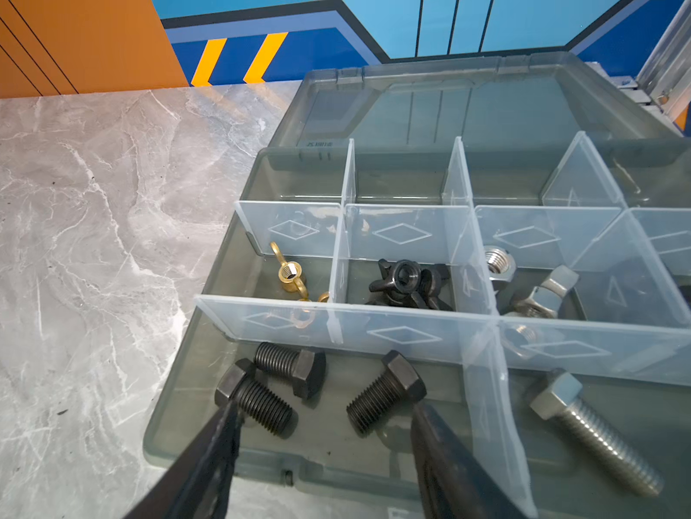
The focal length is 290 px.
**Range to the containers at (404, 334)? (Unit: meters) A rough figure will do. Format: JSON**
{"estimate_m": 0.15}

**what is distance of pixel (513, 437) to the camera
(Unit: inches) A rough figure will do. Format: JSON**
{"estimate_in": 4}

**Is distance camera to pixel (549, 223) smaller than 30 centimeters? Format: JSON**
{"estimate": true}

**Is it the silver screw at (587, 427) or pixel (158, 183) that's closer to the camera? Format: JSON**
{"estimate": "silver screw at (587, 427)"}

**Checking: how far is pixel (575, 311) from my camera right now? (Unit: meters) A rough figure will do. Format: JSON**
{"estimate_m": 0.19}

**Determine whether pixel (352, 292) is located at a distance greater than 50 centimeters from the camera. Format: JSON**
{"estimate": false}

